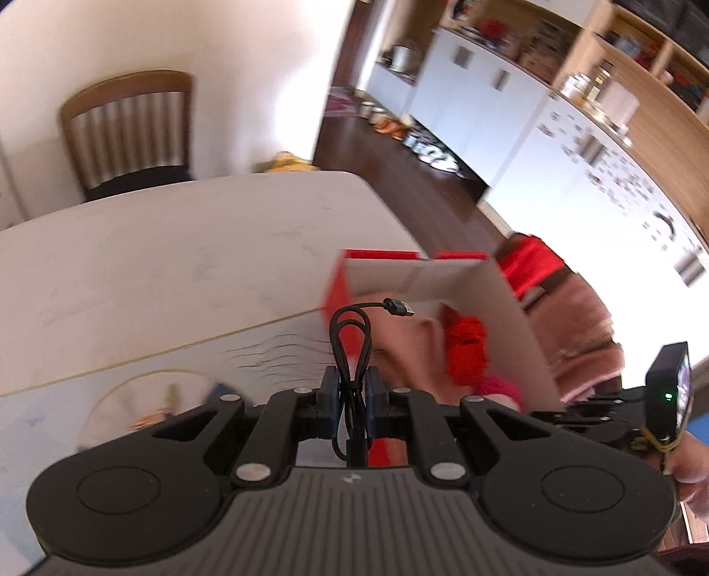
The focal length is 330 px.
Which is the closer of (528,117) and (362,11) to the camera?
(528,117)

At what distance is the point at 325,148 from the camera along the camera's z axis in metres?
2.06

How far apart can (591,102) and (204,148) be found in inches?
78.77

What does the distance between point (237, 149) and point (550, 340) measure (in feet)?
4.16

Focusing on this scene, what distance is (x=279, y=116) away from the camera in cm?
116.3

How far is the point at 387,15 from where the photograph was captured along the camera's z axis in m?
2.07

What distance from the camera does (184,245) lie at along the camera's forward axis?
42.5 centimetres

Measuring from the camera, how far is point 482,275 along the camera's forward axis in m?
0.43

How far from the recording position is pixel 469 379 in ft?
1.06

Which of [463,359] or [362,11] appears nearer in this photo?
[463,359]

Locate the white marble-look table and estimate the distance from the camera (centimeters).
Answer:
[155, 265], 39.4 centimeters

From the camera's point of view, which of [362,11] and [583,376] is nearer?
[583,376]

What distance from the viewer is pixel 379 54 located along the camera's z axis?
241.5cm

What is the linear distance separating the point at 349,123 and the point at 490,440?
270.3cm

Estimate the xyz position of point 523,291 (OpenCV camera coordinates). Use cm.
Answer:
(38.3, -0.5, 67.9)

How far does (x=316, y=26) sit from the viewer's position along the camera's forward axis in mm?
889

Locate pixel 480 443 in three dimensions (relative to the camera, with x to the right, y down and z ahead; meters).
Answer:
(0.032, 0.037, 0.073)

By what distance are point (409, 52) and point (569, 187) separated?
1.78 meters
